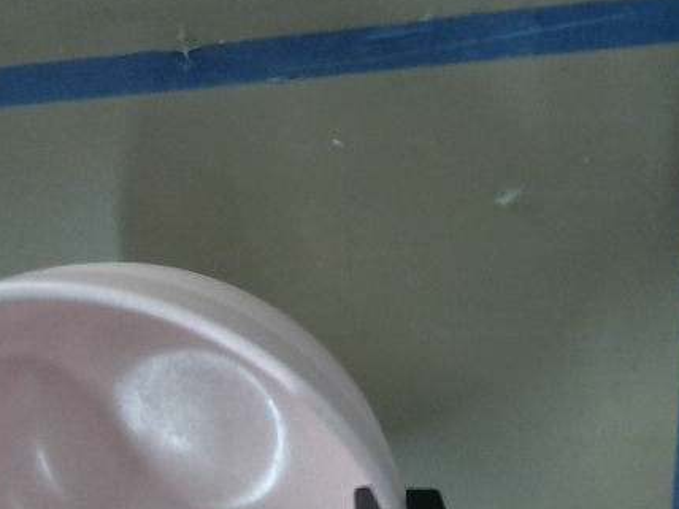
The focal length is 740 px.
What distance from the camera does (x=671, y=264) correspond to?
0.167m

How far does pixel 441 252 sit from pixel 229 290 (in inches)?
2.05

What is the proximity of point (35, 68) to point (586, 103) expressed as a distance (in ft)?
0.433

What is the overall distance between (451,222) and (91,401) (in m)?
0.102

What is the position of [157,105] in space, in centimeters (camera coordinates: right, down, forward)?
(-4.4, -3.6, 18.1)

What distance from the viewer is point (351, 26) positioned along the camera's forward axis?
0.537 ft

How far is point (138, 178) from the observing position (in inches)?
7.45

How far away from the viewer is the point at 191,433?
19.6 centimetres

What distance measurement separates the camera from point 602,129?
0.525 feet

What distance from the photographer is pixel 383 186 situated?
175 millimetres

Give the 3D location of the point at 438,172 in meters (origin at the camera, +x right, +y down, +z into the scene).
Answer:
(0.023, -0.019, 0.171)

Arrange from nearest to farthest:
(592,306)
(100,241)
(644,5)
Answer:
1. (644,5)
2. (592,306)
3. (100,241)

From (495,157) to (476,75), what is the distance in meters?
0.019

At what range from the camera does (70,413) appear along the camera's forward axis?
186 millimetres

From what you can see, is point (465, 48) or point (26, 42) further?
point (26, 42)

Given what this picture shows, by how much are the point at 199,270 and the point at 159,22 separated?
6.2 cm

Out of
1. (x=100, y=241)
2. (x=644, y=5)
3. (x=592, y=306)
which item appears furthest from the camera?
(x=100, y=241)

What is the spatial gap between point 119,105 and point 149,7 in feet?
0.083

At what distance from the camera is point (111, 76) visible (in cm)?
18.1

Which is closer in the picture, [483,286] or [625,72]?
[625,72]

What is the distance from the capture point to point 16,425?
0.581ft

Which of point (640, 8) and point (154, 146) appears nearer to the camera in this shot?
point (640, 8)

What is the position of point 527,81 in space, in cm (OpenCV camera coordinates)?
(4.1, -3.7, 16.0)
